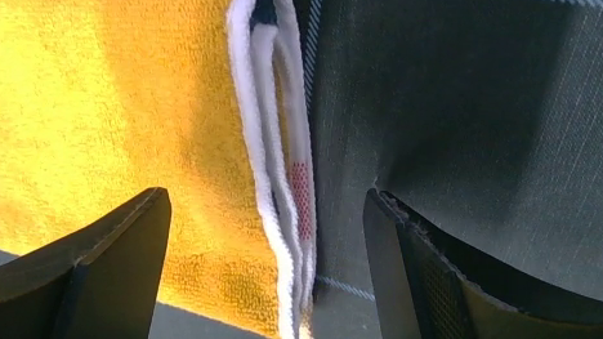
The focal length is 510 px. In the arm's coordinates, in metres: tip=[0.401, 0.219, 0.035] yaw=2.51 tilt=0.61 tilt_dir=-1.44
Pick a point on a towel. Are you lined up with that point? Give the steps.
Towel: pixel (35, 92)
Where the gripper would land if lowered vertically: (264, 200)
Offset right in the image ≈ -0.091 m
Offset up in the image ≈ 0.019 m
Image right, in the arm's axes = (cos(yaw), sin(yaw)) = (cos(2.51), sin(2.51)) = (-0.807, 0.590)
Image up, in the arm's axes = (-sin(yaw), cos(yaw)) = (-0.590, -0.807)
Move = offset right × image right + offset up × image up = -0.091 × (-0.807, 0.590) + 0.019 × (-0.590, -0.807) = (0.062, -0.069) m
Goal = tip + move = (0.401, 0.219) + (0.062, -0.069) = (0.463, 0.150) m
Length of the move = √(0.062² + (-0.069)²) = 0.093 m
Lined up (within 0.02 m)? 0.093 ≥ 0.02, so no
